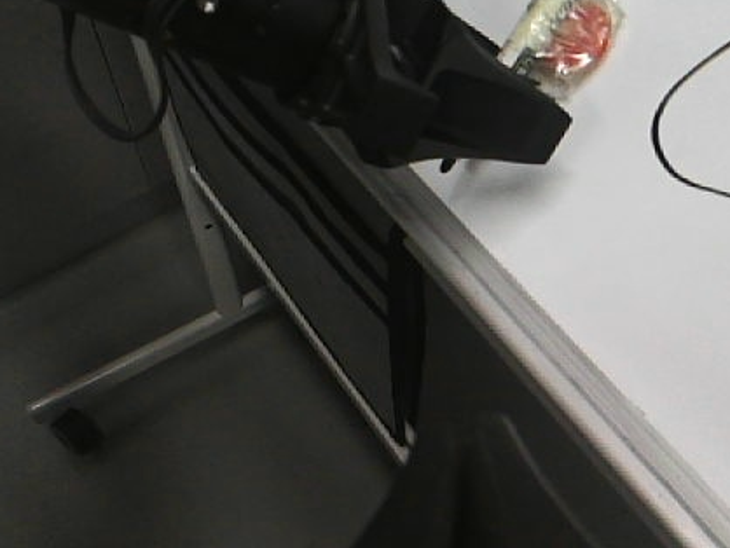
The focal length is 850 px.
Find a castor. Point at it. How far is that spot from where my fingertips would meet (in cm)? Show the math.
Where the fingertips would meet: at (472, 484), depth ≈ 11.7 cm
Castor: at (79, 419), depth ≈ 119.5 cm
Forward = object depth - fingertip depth = 119.5 - 11.7 = 107.8 cm
Right of the fingertips ≈ -53.9 cm
Down from the fingertips ≈ 20.0 cm
Straight-line distance = sqrt(forward^2 + right^2 + down^2) = sqrt(107.8^2 + (-53.9)^2 + 20.0^2) = 122.2 cm
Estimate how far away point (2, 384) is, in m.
1.258
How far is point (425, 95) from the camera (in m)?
0.246
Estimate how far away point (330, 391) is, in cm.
126.2
